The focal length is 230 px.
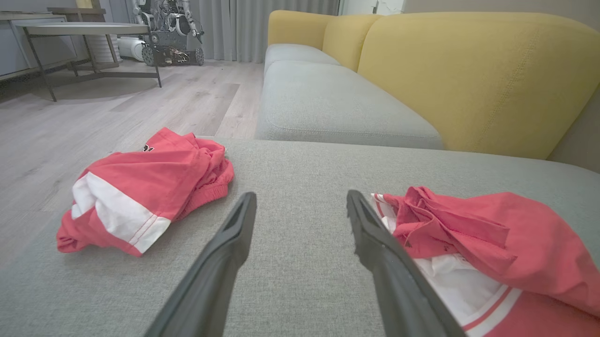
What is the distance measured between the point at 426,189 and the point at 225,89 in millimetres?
2159

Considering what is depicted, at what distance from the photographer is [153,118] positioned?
4.559ft

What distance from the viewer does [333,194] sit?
310mm

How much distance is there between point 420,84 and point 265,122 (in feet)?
2.083

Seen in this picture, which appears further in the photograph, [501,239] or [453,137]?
[453,137]

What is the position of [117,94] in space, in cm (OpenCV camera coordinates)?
(-139.9, -64.9, 169.9)

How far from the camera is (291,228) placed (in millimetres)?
256

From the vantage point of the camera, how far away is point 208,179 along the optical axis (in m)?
0.271

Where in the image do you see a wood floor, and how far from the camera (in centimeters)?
(140,103), 159.0 centimeters

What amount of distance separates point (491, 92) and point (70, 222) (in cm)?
86.4

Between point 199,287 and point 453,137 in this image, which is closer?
point 199,287

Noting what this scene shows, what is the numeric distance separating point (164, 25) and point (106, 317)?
3.620m

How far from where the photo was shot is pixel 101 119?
132.1cm

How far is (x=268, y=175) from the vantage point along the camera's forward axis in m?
0.338

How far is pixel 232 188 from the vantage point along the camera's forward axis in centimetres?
30.5

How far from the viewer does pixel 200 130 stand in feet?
4.309

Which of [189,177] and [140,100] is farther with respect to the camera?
[140,100]

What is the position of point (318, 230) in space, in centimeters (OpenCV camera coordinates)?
(2.0, 5.8, 25.6)
